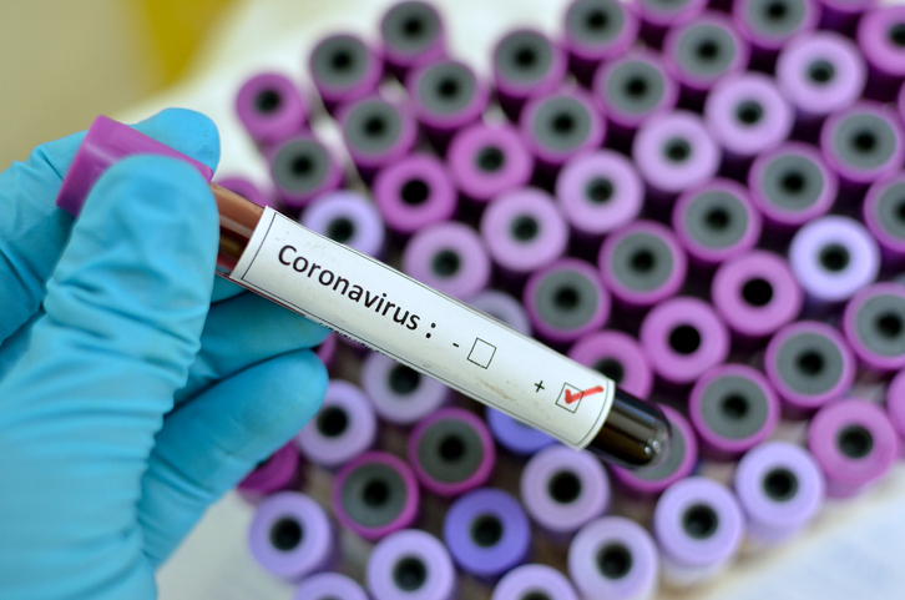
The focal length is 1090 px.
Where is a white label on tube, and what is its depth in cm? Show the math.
Location: (425, 328)
Endpoints: (249, 242), (605, 418)
Span in pixels = sqrt((605 - 249)**2 + (418 - 242)**2) = 397 px
Real span ~ 5.7 cm
Distance = focal length * real span / span in pixels = 1090 * 5.7 / 397 = 15.6 cm
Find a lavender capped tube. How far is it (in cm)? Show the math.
Location: (697, 530)
Endpoints: (684, 586), (707, 479)
Span in pixels = sqrt((707 - 684)**2 + (586 - 479)**2) = 109 px
Real span ~ 1.9 cm
Distance = focal length * real span / span in pixels = 1090 * 1.9 / 109 = 19.0 cm
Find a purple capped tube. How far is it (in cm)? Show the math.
Location: (778, 490)
Endpoints: (769, 544), (785, 442)
Span in pixels = sqrt((785 - 769)**2 + (544 - 442)**2) = 103 px
Real span ~ 1.8 cm
Distance = focal length * real span / span in pixels = 1090 * 1.8 / 103 = 19.0 cm
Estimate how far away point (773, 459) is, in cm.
18.8
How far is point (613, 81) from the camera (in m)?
0.209
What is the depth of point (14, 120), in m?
0.238
